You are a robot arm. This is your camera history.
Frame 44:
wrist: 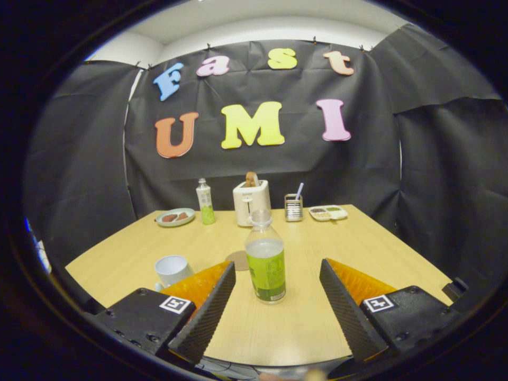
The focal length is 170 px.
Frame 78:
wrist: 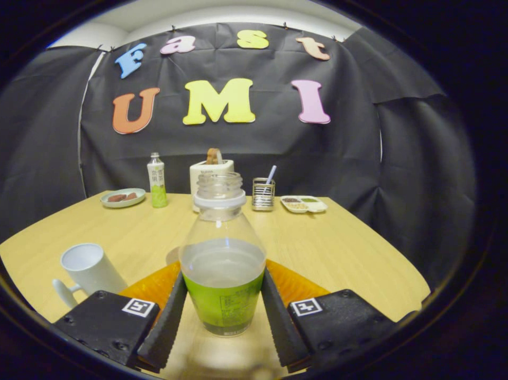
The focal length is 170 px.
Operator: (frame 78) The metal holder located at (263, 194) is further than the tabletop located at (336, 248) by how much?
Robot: 9.0 inches
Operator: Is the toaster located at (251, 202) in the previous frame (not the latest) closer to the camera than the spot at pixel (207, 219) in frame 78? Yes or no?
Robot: no
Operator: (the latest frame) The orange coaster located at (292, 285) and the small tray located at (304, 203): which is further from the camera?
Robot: the small tray
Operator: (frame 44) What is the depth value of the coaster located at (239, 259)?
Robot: 16.2 inches
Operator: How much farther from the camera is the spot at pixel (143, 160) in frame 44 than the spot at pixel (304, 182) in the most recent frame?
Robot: 6.5 inches
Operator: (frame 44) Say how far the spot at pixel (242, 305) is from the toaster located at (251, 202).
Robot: 16.1 inches
